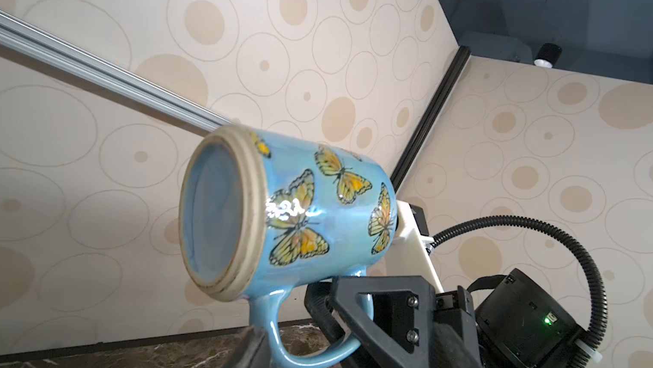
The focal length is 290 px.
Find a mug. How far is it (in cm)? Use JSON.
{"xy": [288, 211], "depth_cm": 13.5}
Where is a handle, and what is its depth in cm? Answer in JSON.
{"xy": [265, 306], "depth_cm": 14.3}
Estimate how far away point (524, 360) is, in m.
0.226
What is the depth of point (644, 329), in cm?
54.5
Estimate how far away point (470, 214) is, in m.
0.785
